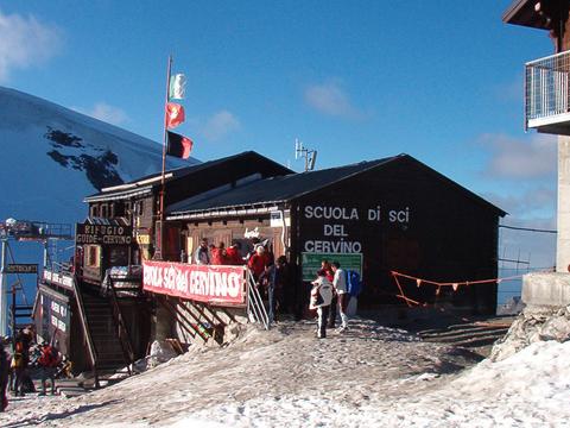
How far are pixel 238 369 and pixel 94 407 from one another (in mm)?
2619

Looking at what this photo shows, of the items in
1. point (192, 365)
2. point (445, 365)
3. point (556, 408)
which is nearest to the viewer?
point (556, 408)

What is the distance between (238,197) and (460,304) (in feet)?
27.7

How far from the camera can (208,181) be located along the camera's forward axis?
30.6 m

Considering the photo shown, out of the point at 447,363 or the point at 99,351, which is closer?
the point at 447,363

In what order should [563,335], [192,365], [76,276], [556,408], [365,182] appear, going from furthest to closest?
[76,276] → [365,182] → [192,365] → [563,335] → [556,408]

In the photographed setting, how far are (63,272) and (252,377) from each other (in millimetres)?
19697

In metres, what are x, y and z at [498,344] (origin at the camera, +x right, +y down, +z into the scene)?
(3.57, 2.18, 11.53)

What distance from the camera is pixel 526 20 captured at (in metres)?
15.2

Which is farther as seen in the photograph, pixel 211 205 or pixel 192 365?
pixel 211 205

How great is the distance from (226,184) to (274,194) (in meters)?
9.90

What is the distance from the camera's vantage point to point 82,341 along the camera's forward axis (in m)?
27.0

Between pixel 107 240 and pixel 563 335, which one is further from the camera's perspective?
pixel 107 240

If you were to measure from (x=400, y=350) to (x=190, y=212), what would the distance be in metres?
13.9

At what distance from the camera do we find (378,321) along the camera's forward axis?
1933cm

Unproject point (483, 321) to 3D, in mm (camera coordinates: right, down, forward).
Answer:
(5323, 2877, 18416)

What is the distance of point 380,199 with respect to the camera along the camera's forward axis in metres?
21.5

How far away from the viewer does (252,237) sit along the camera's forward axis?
70.9ft

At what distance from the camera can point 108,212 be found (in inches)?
1449

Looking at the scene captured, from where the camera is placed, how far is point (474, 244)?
23.3 m

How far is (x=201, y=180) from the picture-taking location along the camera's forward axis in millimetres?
30417

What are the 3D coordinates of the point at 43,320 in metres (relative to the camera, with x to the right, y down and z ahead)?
(-11.62, 5.12, 33.65)

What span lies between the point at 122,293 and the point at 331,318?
1080 cm
